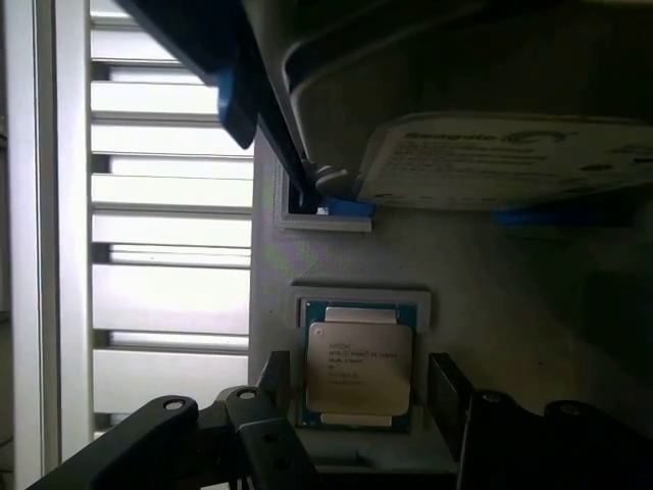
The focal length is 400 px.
**Question:** What is the depth value of the surface at (250, 395) (cm)? Round it. Return JSON.
**Answer:** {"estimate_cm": 11}

**Question:** Compute the depth of the surface at (357, 316) in camera coordinates. Give it in cm. Round it. Return JSON.
**Answer:** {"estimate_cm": 16}

**Question:** Pick the farther one: the surface at (635, 385) or the surface at (550, 161). Return JSON.
**Answer:** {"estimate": "surface at (635, 385)"}

**Question:** Would the surface at (74, 75) be farther from the viewpoint than the surface at (209, 433)? Return JSON.
**Answer:** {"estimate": true}

**Question:** Could you work out the distance between the surface at (442, 163) and the surface at (550, 161) (cm)? Round it. Return JSON.
**Answer:** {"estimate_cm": 2}

**Question:** Camera-to-surface at (442, 163) range (cm)? Round it. Return JSON.
**Answer:** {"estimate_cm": 8}

**Question:** what's the real distance the surface at (357, 316) to the surface at (74, 75)
Give it in cm. Round it. Return JSON.
**Answer:** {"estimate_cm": 16}

